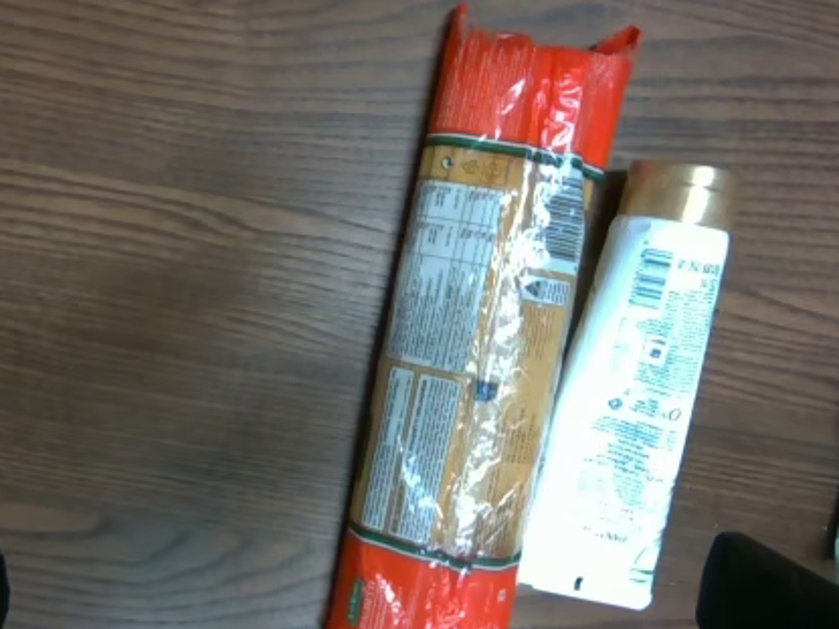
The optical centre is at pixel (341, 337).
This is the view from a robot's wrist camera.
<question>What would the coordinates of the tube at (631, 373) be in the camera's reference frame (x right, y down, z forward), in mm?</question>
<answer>(132, 16, 296)</answer>
